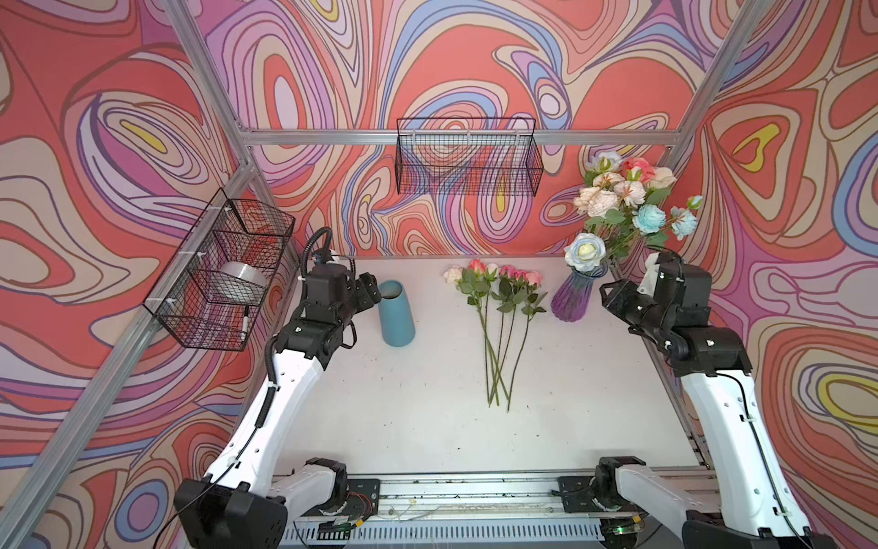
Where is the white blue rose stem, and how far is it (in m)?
(607, 162), 0.825 m
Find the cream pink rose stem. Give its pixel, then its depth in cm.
(663, 177), 82.7 cm
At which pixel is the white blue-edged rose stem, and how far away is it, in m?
(586, 251), 0.722 m
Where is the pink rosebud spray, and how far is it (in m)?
(637, 168), 0.773 m
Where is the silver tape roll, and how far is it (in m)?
(238, 280), 0.704 m
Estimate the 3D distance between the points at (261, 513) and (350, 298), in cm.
35.5
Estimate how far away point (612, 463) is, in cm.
66.6
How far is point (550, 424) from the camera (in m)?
0.865
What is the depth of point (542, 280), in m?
1.135
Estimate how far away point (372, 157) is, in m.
0.991
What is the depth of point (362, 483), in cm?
75.8
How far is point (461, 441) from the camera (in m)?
0.844
